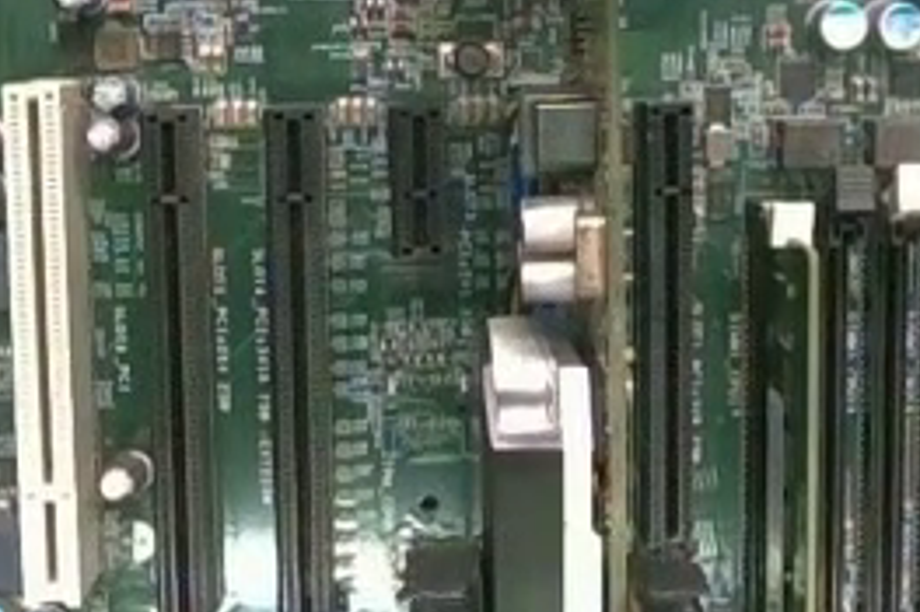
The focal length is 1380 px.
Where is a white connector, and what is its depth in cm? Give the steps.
Location: (47, 113)
Edge pixels: (44, 81), (58, 602)
Size in pixels = sqrt((58 - 44)^2 + (602 - 81)^2) = 521 px
Real size ≈ 8.5 cm
Distance from the camera = focal length * real size / size in pixels = 1380 * 8.5 / 521 = 22.5 cm
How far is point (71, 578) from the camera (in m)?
0.223
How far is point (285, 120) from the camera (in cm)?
22.6
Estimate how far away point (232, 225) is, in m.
0.233
